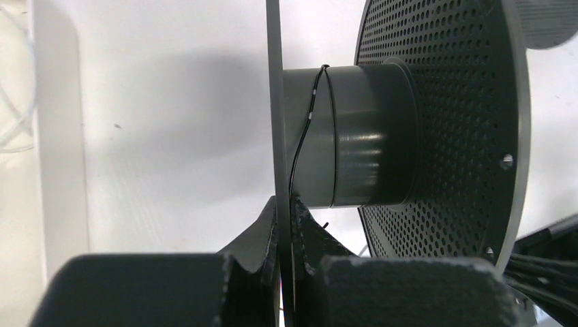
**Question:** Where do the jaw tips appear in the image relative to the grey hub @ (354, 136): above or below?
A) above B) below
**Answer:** B) below

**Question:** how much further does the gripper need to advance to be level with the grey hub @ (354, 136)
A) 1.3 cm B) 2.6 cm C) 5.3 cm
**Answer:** B) 2.6 cm

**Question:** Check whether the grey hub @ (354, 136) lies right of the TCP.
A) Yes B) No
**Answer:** A) Yes

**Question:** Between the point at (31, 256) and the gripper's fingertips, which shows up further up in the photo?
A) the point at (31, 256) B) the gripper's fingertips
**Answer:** B) the gripper's fingertips

